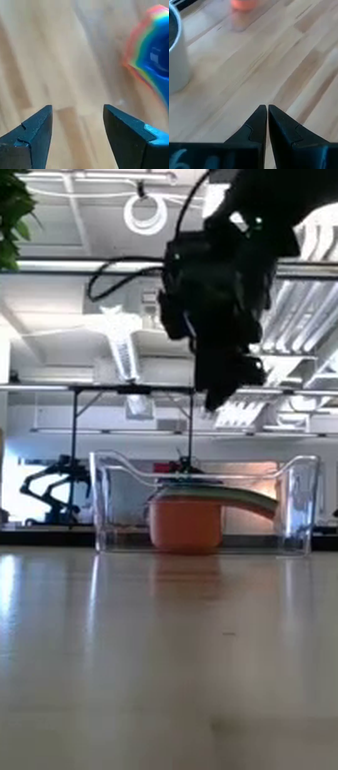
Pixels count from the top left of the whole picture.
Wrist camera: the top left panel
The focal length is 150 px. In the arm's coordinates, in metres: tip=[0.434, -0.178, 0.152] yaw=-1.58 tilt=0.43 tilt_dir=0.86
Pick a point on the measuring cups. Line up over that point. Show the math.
Measuring cups: pixel (168, 61)
Where the gripper would land: (102, 88)
Error right in the image ≈ 0.075 m
Error up in the image ≈ 0.038 m
Image right, in the arm's axes = (cos(yaw), sin(yaw)) = (cos(-1.58), sin(-1.58)) = (-0.009, -1.000)
Image up, in the arm's axes = (-sin(yaw), cos(yaw)) = (1.000, -0.009)
Move = error right · image right + error up · image up = 0.075 · (-0.009, -1.000) + 0.038 · (1.000, -0.009) = (0.037, -0.075) m
New position = tip + move = (0.434, -0.178) + (0.037, -0.075) = (0.471, -0.253) m
Length of the move = √(0.037² + (-0.075)²) = 0.084 m
Lined up before the move (within 0.02 m)? 0.084 ≥ 0.02, so no
